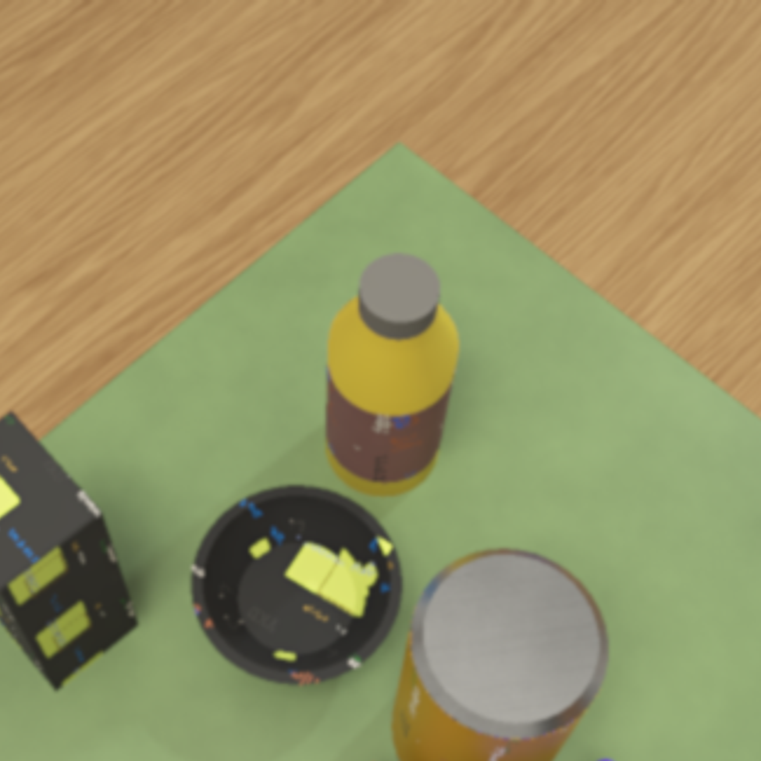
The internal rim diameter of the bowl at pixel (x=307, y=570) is 0.078 m.
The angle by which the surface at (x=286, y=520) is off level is 52 degrees.
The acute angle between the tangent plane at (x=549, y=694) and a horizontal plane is 0 degrees.
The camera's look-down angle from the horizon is 61 degrees.
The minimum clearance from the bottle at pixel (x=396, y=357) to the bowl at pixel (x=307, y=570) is 0.015 m.
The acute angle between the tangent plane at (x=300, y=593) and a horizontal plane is 0 degrees.
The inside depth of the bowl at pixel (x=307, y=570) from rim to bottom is 0.019 m.
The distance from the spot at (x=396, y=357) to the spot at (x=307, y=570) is 0.118 m.
